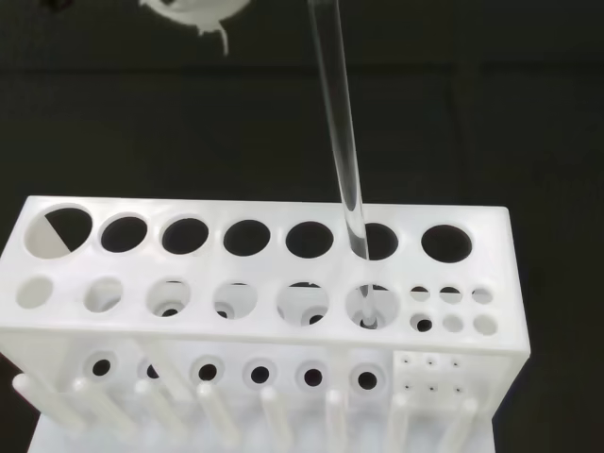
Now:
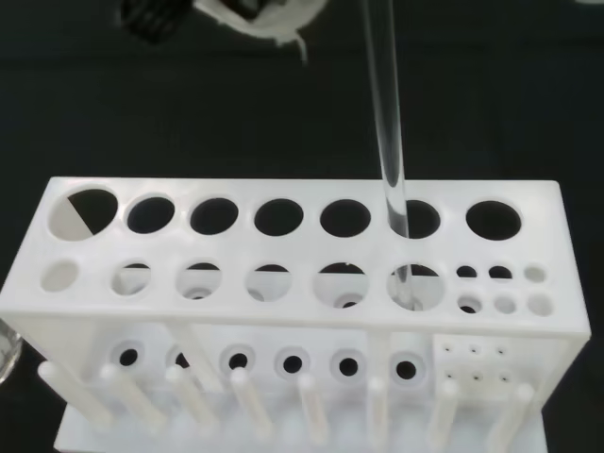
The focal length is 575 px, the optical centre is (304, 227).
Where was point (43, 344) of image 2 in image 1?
[19, 356]
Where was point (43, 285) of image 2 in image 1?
[19, 301]
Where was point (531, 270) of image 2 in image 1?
[478, 291]
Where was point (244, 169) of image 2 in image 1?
[218, 183]
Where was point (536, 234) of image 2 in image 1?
[484, 258]
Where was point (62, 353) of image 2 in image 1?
[37, 364]
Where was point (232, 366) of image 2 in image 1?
[201, 377]
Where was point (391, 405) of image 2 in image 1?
[352, 414]
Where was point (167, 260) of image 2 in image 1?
[139, 278]
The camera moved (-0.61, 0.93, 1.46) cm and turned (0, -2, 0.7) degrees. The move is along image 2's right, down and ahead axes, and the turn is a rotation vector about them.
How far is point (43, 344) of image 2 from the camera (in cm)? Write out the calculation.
Match in image 1: (19, 356)
Lens distortion: small
Without the rotation = (19, 356) rotated by (0, 2, -0.7) degrees = (45, 357)
Parallax in y = 357 - 344 = 13 px
Pixels from centre = 357 - 227 = 130 px
Depth = (focal length * move down - pixels from centre * move ahead) / parallax = (575 * 0.93 - 130 * 1.46) / 13 = (534.75 - 189.8) / 13 = 344.95 / 13 = 26.5 cm
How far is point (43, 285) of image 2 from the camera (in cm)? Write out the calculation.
Match in image 1: (19, 301)
Lens distortion: small
Without the rotation = (19, 301) rotated by (0, 2, -0.7) degrees = (44, 303)
Parallax in y = 303 - 285 = 18 px
Pixels from centre = 303 - 227 = 76 px
Depth = (focal length * move down - pixels from centre * move ahead) / parallax = (575 * 0.93 - 76 * 1.46) / 18 = (534.75 - 110.96) / 18 = 423.79 / 18 = 23.5 cm
